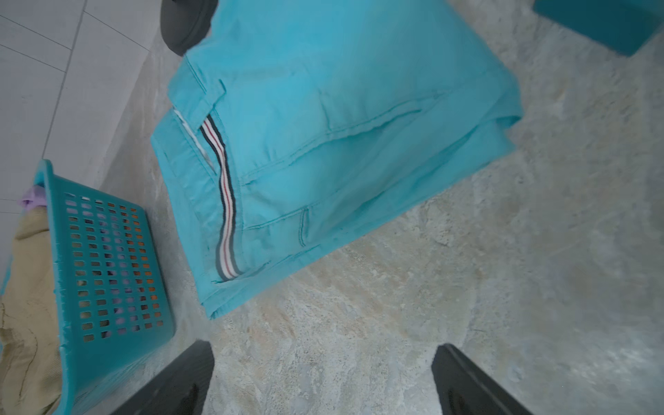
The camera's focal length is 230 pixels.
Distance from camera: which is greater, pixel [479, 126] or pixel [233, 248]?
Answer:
Farther: pixel [233, 248]
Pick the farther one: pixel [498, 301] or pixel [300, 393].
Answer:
Pixel [300, 393] is further.
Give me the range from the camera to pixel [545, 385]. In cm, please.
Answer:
Approximately 11.9 centimetres.
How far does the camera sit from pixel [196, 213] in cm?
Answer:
Approximately 23.9 centimetres.
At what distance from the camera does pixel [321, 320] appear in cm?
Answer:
Pixel [321, 320] sits about 19.3 centimetres away.
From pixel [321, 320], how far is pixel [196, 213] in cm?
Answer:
Somewhere around 15.9 centimetres.
